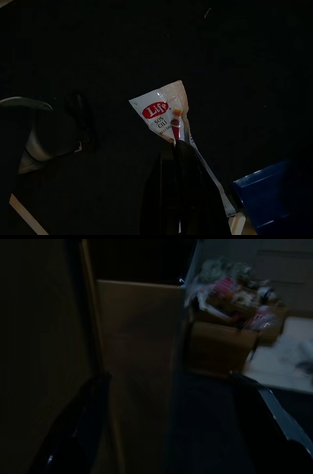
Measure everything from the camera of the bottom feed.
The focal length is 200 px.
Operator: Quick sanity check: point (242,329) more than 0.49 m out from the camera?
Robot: Yes
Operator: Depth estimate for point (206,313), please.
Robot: 98.5 cm
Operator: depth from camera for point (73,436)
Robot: 6.6 cm
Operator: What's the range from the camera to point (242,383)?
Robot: 9.2 cm
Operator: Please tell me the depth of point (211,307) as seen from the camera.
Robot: 99.5 cm
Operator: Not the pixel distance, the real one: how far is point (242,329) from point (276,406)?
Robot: 97.3 cm
